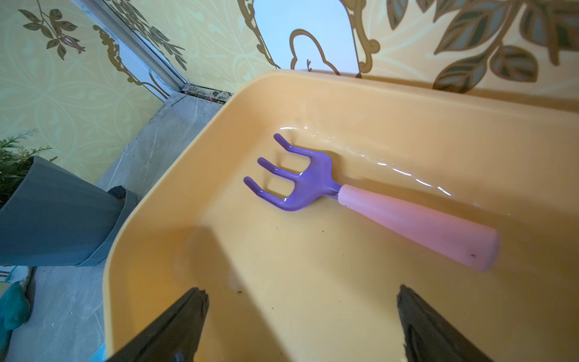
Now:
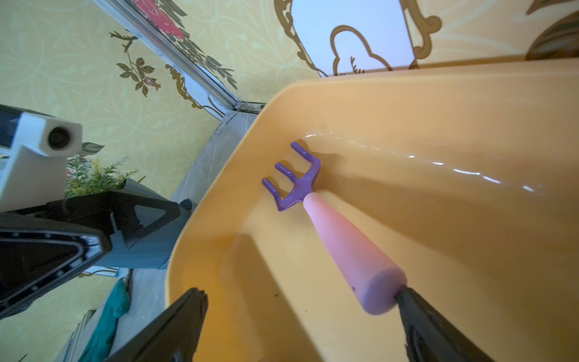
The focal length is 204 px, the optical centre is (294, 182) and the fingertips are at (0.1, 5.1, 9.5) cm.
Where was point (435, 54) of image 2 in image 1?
[374, 71]
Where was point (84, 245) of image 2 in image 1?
out of view
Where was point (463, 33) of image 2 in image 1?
[393, 58]
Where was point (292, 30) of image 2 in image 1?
[253, 22]
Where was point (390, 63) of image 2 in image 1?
[340, 72]
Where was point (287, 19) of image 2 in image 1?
[249, 10]
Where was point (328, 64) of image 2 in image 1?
[287, 62]
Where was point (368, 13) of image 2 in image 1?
[324, 23]
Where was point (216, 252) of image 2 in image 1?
[169, 245]
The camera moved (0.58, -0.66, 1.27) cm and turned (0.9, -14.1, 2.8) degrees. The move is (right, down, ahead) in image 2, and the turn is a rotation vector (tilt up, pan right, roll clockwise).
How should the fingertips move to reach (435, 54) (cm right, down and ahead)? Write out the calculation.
Same point in image 1: (374, 71)
Lens distortion: small
Without the rotation = (374, 71) rotated by (-0.9, 14.1, -2.8) degrees = (432, 55)
Shift in x = 432 - 435 = -3 px, too small to triangulate
Estimated depth ~ 16.0 cm
Right of the camera ~ 11.0 cm
Down from the camera ~ -9.4 cm
Offset = (right, down, depth) - fingertips = (11.0, -9.4, 16.0) - (0.1, 5.1, 9.5) = (10.9, -14.5, 6.5) cm
Would closing now pinch that exact spot? no
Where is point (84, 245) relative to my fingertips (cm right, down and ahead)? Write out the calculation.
Same point in image 1: out of view, so can't triangulate
Estimated depth ~ 15.9 cm
Right of the camera ~ -16.5 cm
Down from the camera ~ 4.6 cm
Offset = (right, down, depth) - fingertips = (-16.5, 4.6, 15.9) - (0.1, 5.1, 9.5) = (-16.6, -0.5, 6.4) cm
Would closing now pinch that exact spot? no
